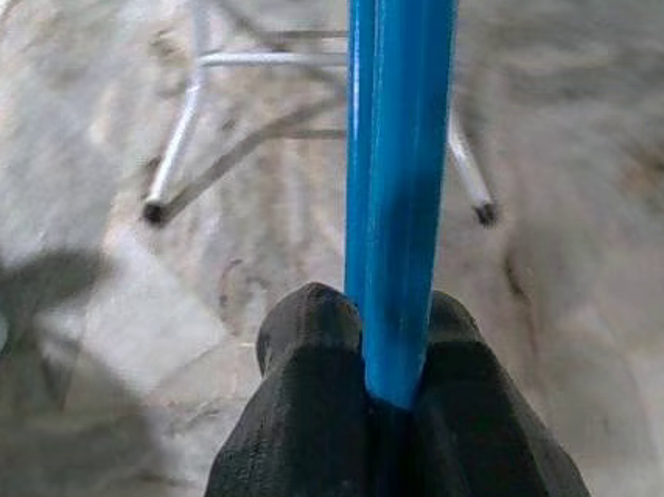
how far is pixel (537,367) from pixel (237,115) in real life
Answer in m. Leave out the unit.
0.611
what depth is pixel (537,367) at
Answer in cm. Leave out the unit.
84.3
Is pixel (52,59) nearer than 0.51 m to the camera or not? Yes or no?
No.
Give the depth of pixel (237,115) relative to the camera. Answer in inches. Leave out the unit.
41.4
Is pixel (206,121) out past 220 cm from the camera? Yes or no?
No.
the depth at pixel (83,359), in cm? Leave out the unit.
84.9
